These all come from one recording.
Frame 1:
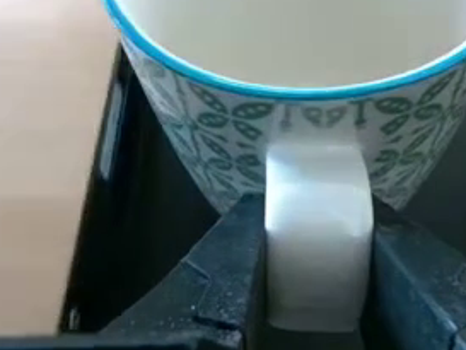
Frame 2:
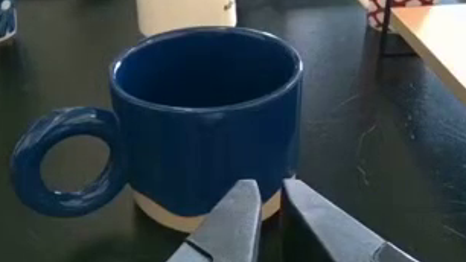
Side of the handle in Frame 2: left.
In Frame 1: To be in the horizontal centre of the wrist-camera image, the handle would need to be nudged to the left.
